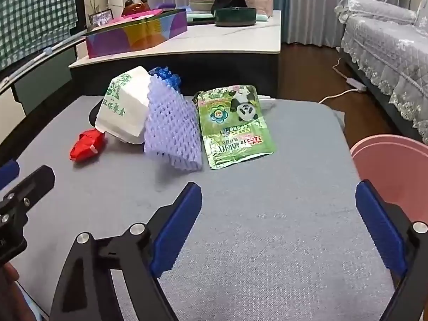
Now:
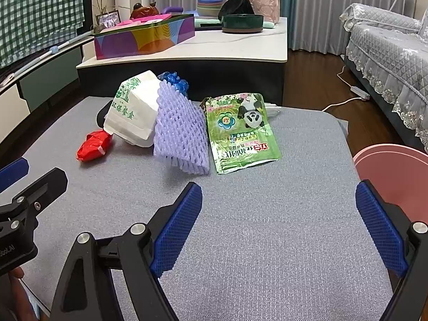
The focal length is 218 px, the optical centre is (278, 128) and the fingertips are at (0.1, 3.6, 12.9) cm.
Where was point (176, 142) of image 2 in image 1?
[167, 137]
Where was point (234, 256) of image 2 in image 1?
[229, 254]
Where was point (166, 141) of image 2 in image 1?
[157, 136]
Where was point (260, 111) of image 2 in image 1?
[253, 104]
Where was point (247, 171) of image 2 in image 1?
[240, 165]
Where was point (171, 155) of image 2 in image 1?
[162, 151]
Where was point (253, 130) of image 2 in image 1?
[246, 123]
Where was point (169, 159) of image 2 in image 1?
[160, 155]
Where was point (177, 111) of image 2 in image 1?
[168, 106]
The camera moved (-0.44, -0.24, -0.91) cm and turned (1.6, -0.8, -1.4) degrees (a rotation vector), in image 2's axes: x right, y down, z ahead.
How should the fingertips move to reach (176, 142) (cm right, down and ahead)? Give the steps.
Same point in image 1: (167, 137)
Lens distortion: too large to triangulate
Depth ≈ 24.8 cm
Right of the camera ≈ -12.7 cm
Down from the camera ≈ 1.7 cm
Offset = (right, down, depth) - fingertips = (-12.7, 1.7, 24.8) - (0.1, 3.6, 12.9) = (-12.8, -1.9, 11.9) cm
Between the fingers? no
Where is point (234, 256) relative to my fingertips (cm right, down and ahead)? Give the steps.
Same point in image 1: (229, 254)
Lens distortion: too large to triangulate
Depth ≈ 18.5 cm
Right of the camera ≈ -4.4 cm
Down from the camera ≈ 12.7 cm
Offset = (right, down, depth) - fingertips = (-4.4, 12.7, 18.5) - (0.1, 3.6, 12.9) = (-4.5, 9.1, 5.6) cm
Between the fingers? no
